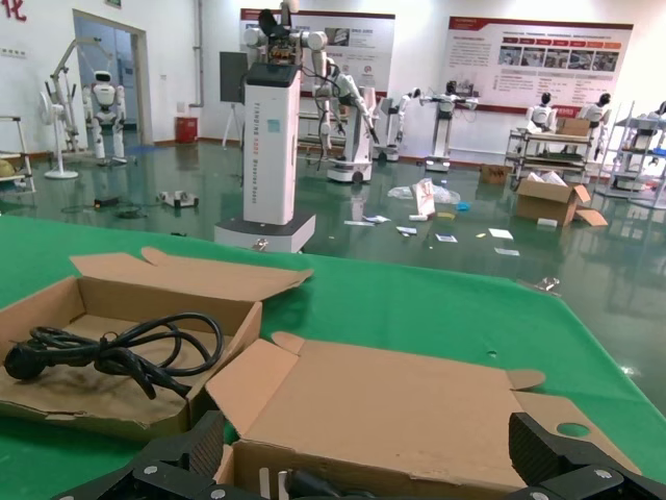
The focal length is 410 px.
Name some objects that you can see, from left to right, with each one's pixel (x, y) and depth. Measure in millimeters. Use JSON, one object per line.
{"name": "black power cable", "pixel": [47, 347], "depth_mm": 395}
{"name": "white standing fan", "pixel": [50, 113], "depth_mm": 5049}
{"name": "white humanoid robot", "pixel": [110, 99], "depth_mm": 5519}
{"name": "open cardboard box", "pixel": [118, 292], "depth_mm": 514}
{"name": "red box", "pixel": [186, 128], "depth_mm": 6767}
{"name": "white mobile robot", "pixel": [269, 217], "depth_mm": 2679}
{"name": "white humanoid robot", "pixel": [355, 165], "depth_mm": 5382}
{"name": "wall poster", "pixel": [361, 45], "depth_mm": 6369}
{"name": "open cardboard box", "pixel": [379, 422], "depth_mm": 343}
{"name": "white humanoid robot", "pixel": [389, 152], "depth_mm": 6711}
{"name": "white humanoid robot", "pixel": [438, 160], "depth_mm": 6648}
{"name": "clear plastic bag", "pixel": [441, 195], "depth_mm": 5042}
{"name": "wall poster", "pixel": [507, 64], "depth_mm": 6211}
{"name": "open cardboard box", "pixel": [536, 200], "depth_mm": 4499}
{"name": "white humanoid robot", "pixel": [541, 118], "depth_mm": 6141}
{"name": "white humanoid robot", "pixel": [598, 114], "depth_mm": 5803}

